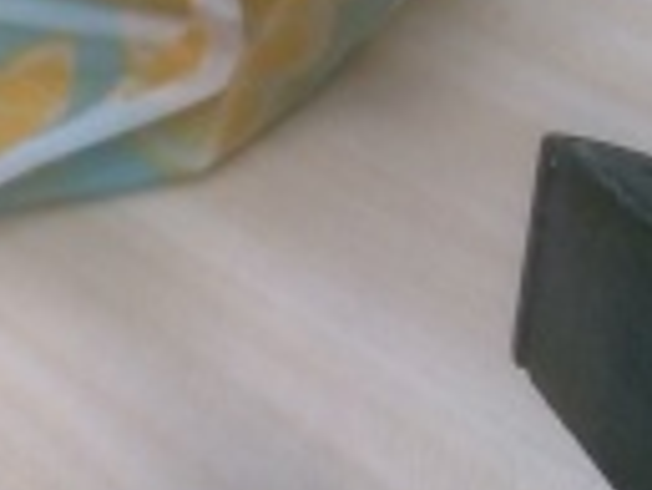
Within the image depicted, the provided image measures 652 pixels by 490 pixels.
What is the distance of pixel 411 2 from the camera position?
195 millimetres

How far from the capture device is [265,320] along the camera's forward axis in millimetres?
168

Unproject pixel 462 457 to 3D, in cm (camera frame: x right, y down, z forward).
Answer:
(1.7, 2.8, 16.1)

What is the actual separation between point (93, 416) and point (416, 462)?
45 mm

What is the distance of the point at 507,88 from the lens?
18.9 cm

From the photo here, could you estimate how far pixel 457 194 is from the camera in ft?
0.59

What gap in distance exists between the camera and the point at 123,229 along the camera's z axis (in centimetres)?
17.2

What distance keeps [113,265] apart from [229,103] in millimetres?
31

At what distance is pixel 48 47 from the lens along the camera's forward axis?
0.18 meters

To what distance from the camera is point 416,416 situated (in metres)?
0.16

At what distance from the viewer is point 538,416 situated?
0.538 ft

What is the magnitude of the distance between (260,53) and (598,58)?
0.204ft

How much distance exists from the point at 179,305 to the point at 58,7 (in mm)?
54

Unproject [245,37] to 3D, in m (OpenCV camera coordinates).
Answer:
(-0.012, -0.031, 0.163)

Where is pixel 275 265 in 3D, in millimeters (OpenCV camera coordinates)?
(-8, 3, 172)

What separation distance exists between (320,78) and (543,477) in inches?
2.59

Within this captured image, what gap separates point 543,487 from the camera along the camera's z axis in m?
0.16

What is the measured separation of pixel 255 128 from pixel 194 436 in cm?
4.8
